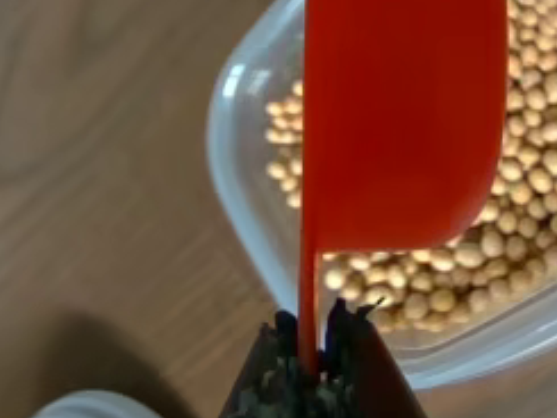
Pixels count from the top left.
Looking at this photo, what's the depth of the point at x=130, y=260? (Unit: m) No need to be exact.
0.37
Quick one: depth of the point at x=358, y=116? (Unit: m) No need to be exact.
0.09
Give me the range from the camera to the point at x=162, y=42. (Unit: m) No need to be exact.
0.34
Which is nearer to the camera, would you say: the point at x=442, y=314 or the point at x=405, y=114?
point at x=405, y=114
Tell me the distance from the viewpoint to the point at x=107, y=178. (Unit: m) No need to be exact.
0.37
